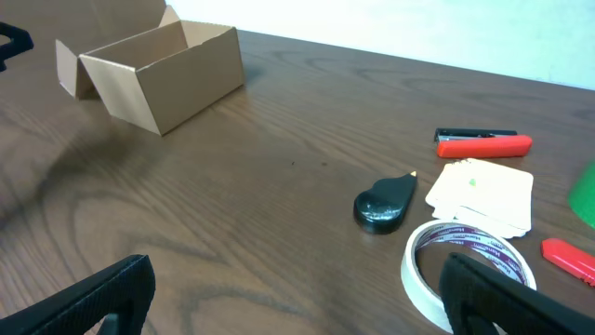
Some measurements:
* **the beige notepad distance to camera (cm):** 29.5
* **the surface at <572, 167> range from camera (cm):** 33.4
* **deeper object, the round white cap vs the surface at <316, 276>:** round white cap not visible
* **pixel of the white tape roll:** <421, 288>
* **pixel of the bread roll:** not visible
